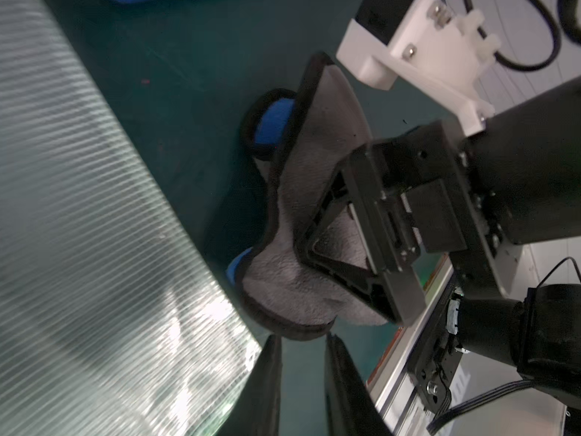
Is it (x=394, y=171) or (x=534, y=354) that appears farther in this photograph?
(x=534, y=354)

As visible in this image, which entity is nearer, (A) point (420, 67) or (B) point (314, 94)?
(A) point (420, 67)

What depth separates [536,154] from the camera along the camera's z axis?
80 millimetres

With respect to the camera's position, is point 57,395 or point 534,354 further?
point 534,354

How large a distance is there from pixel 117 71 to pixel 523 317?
0.368 m

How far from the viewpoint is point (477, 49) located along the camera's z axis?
11.0 cm

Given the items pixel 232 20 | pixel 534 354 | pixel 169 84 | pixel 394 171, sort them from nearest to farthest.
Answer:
pixel 394 171 → pixel 169 84 → pixel 232 20 → pixel 534 354

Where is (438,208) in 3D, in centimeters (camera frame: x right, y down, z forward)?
(5.4, -0.3, 8.7)

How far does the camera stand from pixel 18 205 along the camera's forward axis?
11.4 centimetres

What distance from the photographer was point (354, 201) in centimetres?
9.6

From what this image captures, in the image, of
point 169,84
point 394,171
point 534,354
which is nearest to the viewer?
point 394,171

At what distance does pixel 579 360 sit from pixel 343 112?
0.264 meters

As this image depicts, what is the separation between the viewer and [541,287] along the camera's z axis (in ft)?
0.742

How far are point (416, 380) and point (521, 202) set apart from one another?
8.84 inches

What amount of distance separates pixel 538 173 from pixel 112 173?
0.182m

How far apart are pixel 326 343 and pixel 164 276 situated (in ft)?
0.314

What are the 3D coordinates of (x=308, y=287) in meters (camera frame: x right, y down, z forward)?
(0.012, 0.040, 0.156)

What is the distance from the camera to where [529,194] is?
84 mm

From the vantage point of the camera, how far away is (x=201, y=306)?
0.489 feet

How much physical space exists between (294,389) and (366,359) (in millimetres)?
75

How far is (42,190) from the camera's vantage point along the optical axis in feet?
0.385

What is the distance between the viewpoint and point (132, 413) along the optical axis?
131 mm

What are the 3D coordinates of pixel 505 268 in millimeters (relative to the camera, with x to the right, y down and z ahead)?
(79, 17, 86)
